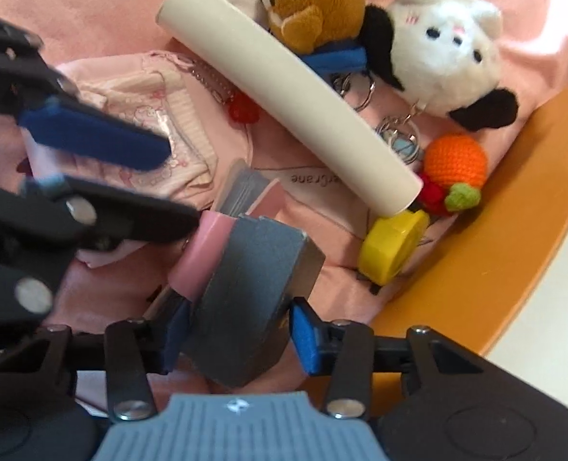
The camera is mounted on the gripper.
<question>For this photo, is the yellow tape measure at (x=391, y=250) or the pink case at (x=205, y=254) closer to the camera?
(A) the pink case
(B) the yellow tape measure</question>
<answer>A</answer>
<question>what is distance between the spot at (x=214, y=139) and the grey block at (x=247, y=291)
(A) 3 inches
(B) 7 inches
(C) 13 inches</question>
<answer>A</answer>
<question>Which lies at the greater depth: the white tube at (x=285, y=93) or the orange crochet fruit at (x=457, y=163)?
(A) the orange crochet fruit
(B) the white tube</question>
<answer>A</answer>
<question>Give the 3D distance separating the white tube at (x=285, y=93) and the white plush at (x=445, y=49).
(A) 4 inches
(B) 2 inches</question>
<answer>A</answer>
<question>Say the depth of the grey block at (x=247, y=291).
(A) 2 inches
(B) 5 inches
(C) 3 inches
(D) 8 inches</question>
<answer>B</answer>
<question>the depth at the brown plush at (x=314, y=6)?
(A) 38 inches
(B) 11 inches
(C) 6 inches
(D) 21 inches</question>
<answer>C</answer>
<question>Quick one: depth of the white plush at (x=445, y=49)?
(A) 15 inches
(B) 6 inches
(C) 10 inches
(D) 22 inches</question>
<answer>B</answer>
